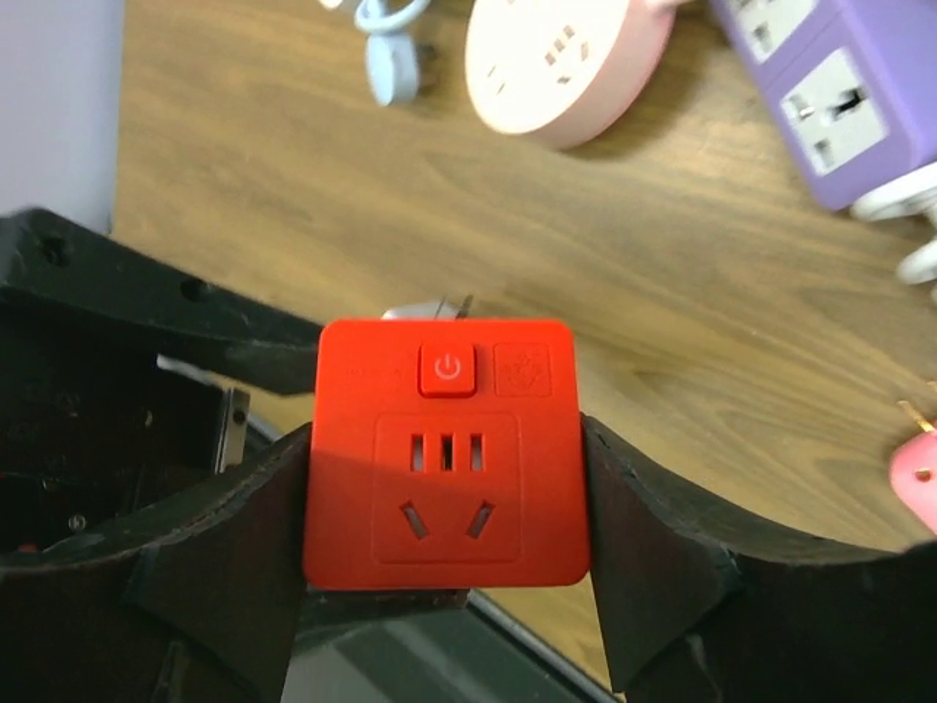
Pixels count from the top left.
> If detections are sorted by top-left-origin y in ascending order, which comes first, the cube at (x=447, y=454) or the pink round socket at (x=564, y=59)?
the pink round socket
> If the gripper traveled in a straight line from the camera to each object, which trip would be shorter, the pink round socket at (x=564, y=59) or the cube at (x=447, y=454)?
the cube
